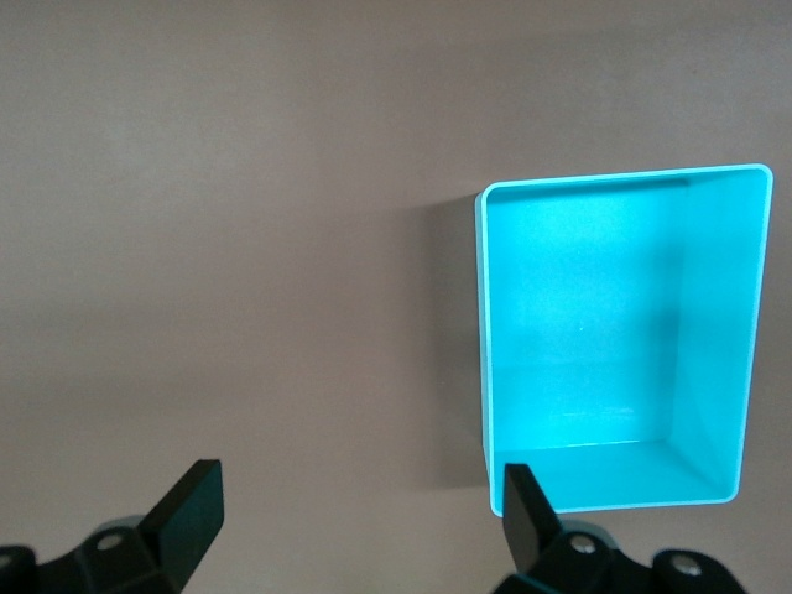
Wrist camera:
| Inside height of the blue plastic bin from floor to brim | 9.8 cm |
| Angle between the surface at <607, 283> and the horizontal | 0° |
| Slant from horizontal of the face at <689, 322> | 84° |
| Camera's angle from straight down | 13° |
